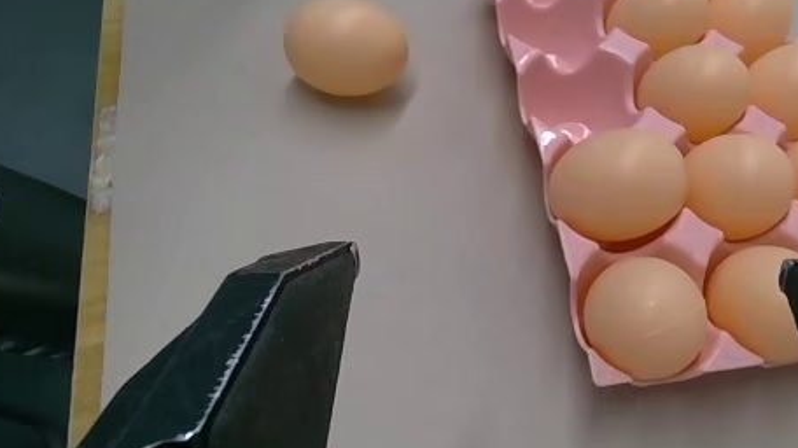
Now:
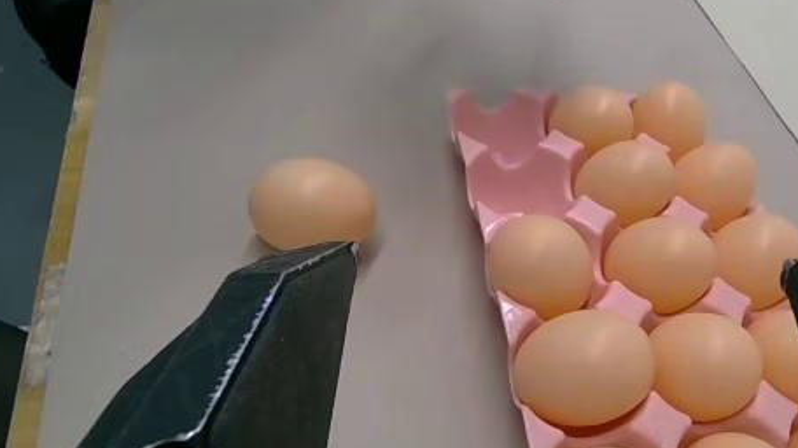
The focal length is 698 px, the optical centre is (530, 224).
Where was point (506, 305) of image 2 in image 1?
[540, 131]
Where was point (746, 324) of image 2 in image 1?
[781, 145]
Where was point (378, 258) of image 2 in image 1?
[412, 99]
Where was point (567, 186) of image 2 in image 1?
[600, 20]
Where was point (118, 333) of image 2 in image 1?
[171, 167]
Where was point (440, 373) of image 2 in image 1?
[478, 202]
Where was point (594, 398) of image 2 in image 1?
[627, 210]
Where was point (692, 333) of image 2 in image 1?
[725, 153]
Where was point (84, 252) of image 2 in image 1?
[133, 96]
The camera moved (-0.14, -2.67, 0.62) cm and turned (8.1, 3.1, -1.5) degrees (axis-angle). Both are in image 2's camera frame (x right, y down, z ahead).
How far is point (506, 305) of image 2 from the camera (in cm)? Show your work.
In image 1: (540, 131)
Lens distortion: small
Without the rotation = (540, 131) rotated by (-8.1, -3.1, 1.5) degrees = (503, 230)
Disparity in y = 230 - 305 = -75 px
Pixels from centre = 230 - 224 = 6 px
Depth = (focal length · move down - pixels from centre · move ahead) / disparity = (698 · (-2.67) - 6 · 0.62) / (-75) = (-1863.66 - 3.72) / (-75) = -1867.38 / (-75) = 24.9 cm
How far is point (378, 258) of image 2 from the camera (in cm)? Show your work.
In image 1: (412, 99)
Lens distortion: small
Without the rotation = (412, 99) rotated by (-8.1, -3.1, 1.5) degrees = (377, 195)
Disparity in y = 195 - 258 = -63 px
Pixels from centre = 195 - 224 = -29 px
Depth = (focal length · move down - pixels from centre · move ahead) / disparity = (698 · (-2.67) - (-29) · 0.62) / (-63) = (-1863.66 - (-17.98)) / (-63) = -1845.68 / (-63) = 29.3 cm
